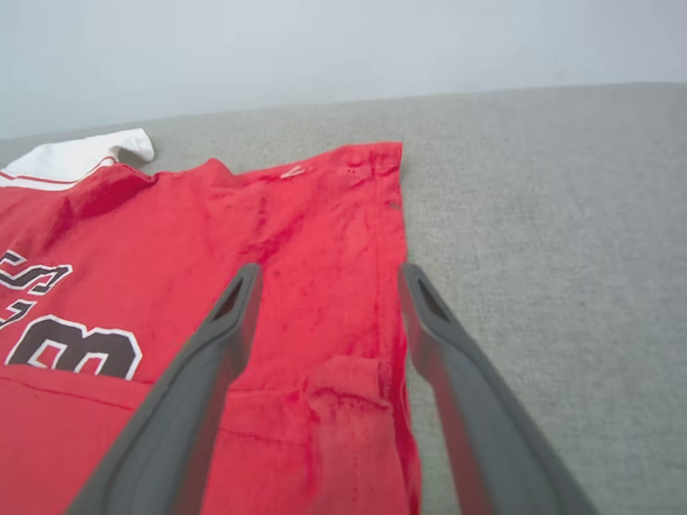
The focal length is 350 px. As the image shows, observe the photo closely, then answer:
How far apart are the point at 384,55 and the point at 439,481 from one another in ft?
1.637

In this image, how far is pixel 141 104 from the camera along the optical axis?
1.851 ft

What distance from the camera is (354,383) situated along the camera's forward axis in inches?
5.70

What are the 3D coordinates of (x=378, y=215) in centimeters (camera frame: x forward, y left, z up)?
(22.0, -2.2, 2.7)

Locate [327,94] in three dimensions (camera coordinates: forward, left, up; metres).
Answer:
(0.522, 0.026, 0.250)

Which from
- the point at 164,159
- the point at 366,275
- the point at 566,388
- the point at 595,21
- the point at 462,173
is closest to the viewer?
the point at 566,388

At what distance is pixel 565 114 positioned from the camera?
29.1 cm

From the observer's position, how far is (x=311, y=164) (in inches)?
9.69

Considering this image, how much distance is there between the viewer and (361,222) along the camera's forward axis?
0.718 ft

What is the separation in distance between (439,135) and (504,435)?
0.265m

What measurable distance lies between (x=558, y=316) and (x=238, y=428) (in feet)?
0.512

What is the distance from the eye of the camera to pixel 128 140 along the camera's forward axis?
0.309 metres

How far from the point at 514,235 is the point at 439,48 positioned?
1.224 feet

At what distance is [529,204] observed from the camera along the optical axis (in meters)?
0.219

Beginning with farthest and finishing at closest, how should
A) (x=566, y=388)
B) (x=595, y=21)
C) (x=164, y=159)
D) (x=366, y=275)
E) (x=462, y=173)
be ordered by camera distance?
(x=595, y=21), (x=164, y=159), (x=462, y=173), (x=366, y=275), (x=566, y=388)

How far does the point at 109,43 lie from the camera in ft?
1.613

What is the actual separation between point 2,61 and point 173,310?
2.260ft

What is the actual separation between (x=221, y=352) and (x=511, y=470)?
59mm

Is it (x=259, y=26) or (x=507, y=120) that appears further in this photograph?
(x=259, y=26)

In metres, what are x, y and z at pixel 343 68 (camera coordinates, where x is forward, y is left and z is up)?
(0.493, 0.002, 0.273)

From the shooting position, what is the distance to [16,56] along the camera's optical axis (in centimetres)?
51.7

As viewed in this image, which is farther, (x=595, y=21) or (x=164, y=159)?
(x=595, y=21)

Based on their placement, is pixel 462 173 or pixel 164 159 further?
pixel 164 159
